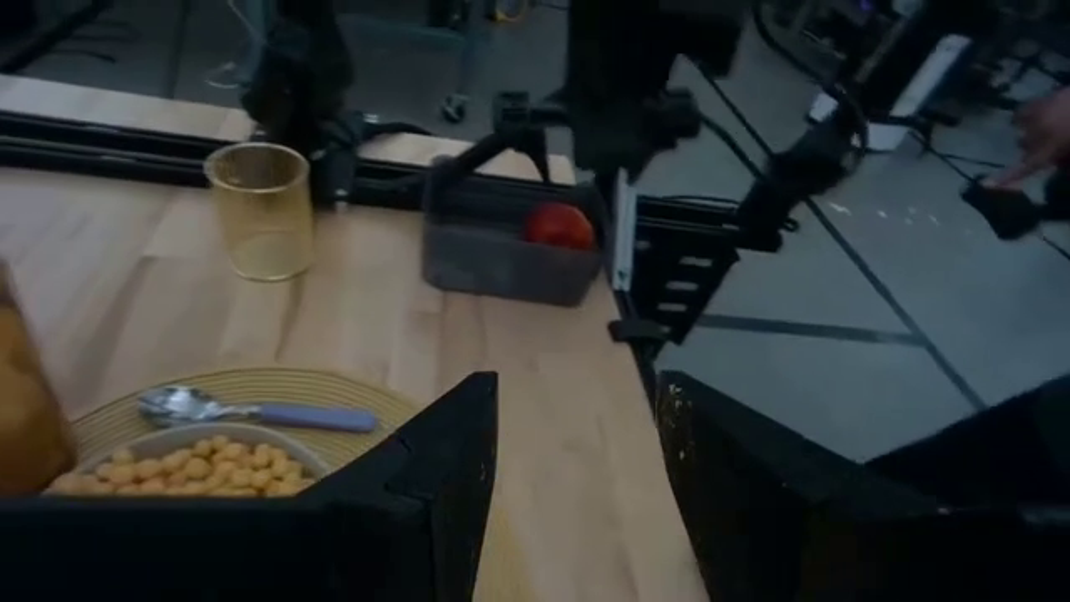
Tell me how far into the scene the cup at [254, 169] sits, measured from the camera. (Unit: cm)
50.5 cm

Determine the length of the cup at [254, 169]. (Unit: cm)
12.7 cm

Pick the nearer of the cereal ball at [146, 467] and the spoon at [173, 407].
the cereal ball

